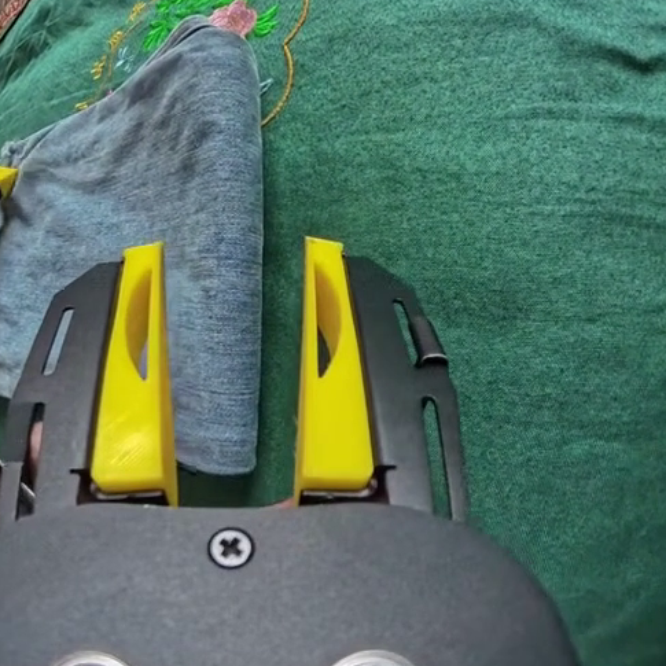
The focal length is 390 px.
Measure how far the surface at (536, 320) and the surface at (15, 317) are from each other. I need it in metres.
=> Roughly 0.421 metres in a straight line.
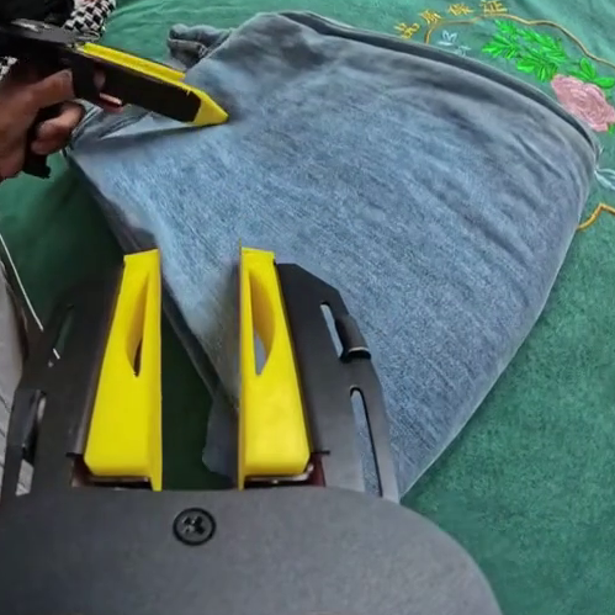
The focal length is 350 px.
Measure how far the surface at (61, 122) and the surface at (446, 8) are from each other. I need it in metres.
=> Roughly 0.441 metres in a straight line.
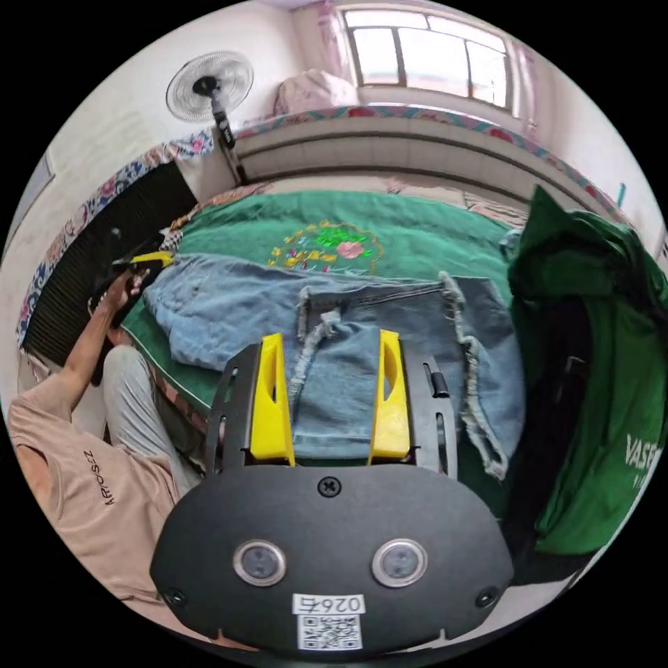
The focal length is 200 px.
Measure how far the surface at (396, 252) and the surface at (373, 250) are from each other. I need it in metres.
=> Roughly 0.058 metres in a straight line.
